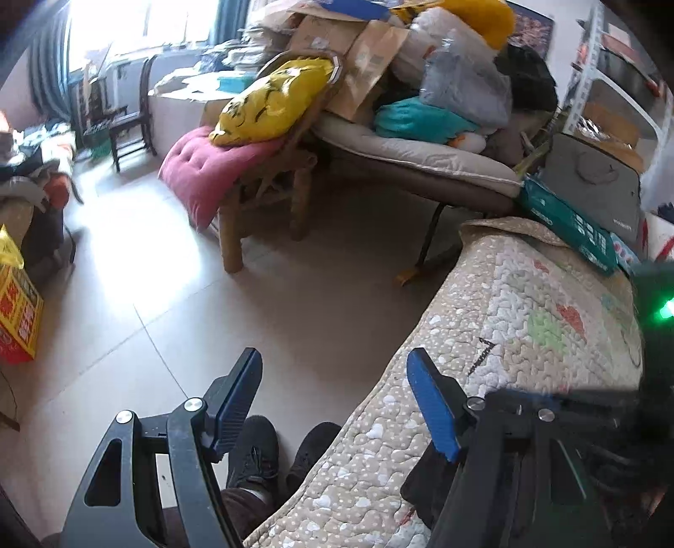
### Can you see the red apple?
No.

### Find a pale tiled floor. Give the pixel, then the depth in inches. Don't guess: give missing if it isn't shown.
(x=167, y=303), 24 inches

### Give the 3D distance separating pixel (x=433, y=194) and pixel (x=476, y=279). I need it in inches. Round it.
Close to 9 inches.

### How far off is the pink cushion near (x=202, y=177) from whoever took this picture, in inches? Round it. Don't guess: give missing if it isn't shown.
19 inches from the camera.

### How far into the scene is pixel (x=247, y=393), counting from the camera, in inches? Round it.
Roughly 4 inches from the viewpoint.

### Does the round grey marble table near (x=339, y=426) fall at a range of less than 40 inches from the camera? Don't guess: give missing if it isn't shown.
missing

